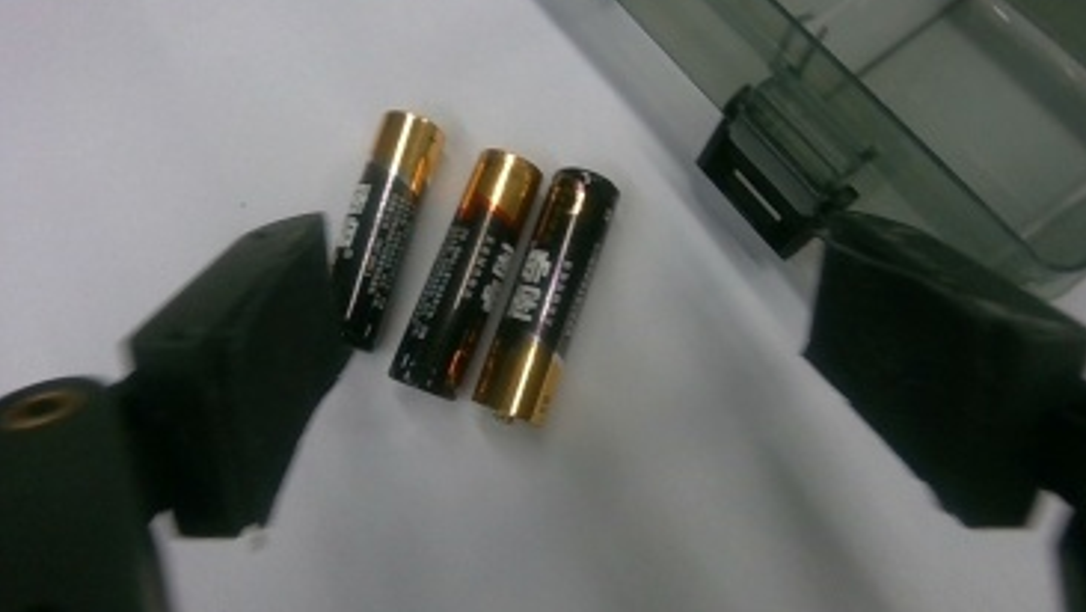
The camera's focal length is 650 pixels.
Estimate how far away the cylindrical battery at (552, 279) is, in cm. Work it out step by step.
Physical size ≈ 4.8 cm
Endpoints: (505, 420), (587, 175)
Size in the image = √((587 - 505)² + (420 - 175)²) = 258 px
Depth = focal length · physical size / size in the image = 650 · 4.8 / 258 = 12.1 cm
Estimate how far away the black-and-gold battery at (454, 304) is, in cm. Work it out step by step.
Physical size ≈ 4.8 cm
Endpoints: (420, 386), (518, 157)
Size in the image = √((518 - 420)² + (386 - 157)²) = 249 px
Depth = focal length · physical size / size in the image = 650 · 4.8 / 249 = 12.5 cm
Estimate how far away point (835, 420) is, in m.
0.119
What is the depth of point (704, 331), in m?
0.126
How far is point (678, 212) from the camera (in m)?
0.133
